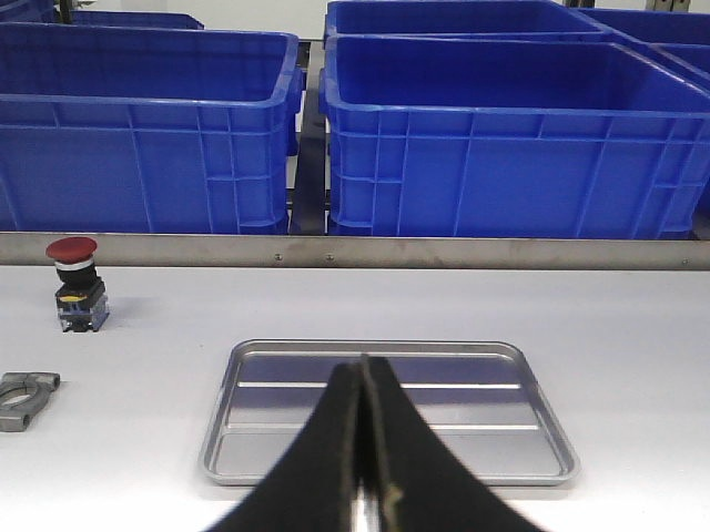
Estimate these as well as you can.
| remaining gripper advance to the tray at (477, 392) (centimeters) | 25.4 |
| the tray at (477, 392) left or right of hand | right |
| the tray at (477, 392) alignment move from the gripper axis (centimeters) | right by 9.0, then down by 17.4 |
